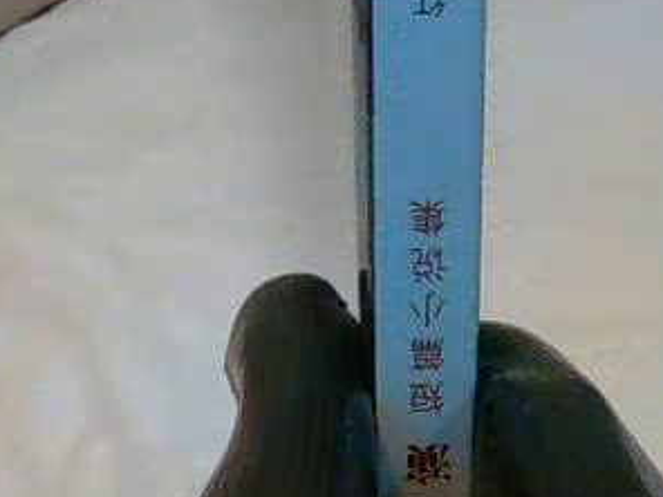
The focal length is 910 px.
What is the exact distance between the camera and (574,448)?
0.069 metres

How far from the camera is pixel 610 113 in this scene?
54.3 centimetres

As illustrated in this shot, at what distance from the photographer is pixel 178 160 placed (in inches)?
22.09

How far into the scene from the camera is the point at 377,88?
0.237ft

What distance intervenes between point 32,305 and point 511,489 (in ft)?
1.291

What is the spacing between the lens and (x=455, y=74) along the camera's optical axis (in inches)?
2.87

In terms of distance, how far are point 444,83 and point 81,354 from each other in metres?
0.343

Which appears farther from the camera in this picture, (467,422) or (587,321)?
(587,321)

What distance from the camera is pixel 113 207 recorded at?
1.690ft

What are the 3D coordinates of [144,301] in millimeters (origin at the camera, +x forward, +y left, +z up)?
(424, 88, -25)

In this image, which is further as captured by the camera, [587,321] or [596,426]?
[587,321]

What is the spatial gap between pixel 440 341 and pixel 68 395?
12.38 inches

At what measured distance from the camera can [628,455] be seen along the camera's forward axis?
0.069 metres

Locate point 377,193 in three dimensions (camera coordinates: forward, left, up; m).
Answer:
(0.075, -0.004, 0.005)

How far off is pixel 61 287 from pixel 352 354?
0.383m

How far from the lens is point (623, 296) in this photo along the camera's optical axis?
0.385m
